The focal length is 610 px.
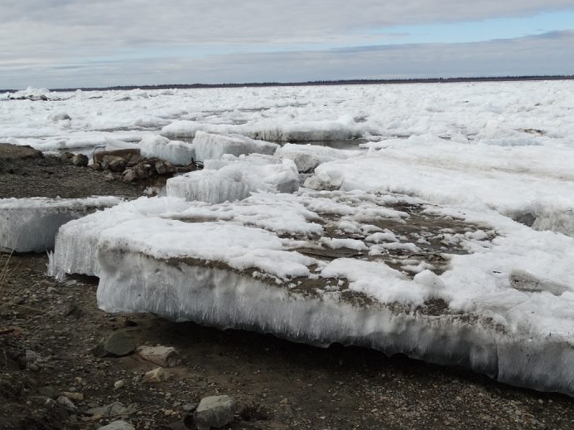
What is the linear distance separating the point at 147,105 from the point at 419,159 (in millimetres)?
26627

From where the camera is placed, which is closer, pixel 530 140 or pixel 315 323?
pixel 315 323

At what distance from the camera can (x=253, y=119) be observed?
24.2 metres

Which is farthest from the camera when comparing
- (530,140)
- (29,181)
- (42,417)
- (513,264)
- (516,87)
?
(516,87)

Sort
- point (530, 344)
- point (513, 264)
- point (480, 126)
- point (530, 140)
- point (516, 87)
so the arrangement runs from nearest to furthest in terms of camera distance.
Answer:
1. point (530, 344)
2. point (513, 264)
3. point (530, 140)
4. point (480, 126)
5. point (516, 87)

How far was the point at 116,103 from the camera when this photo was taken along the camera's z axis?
3708 cm

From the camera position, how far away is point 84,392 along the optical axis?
3.59 metres

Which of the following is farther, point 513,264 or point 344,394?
point 513,264

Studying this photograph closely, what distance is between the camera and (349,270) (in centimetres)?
427

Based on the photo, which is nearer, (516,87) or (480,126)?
(480,126)

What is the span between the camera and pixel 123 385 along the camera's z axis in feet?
12.1

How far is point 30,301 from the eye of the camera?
195 inches

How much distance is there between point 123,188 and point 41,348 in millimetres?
5862

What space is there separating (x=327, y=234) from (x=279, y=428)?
2243mm

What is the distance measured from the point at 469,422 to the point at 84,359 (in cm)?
243

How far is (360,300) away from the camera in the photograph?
12.8 ft

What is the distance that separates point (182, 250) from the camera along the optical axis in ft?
14.4

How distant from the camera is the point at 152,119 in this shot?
77.1 feet

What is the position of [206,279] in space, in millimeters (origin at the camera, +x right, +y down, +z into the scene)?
(-549, 439, 4205)

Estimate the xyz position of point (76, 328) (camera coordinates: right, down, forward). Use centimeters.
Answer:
(-154, 83, 452)

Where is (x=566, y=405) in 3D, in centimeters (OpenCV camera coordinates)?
(169, 115, 364)

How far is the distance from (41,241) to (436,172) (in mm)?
5544

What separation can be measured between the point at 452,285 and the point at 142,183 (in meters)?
7.21
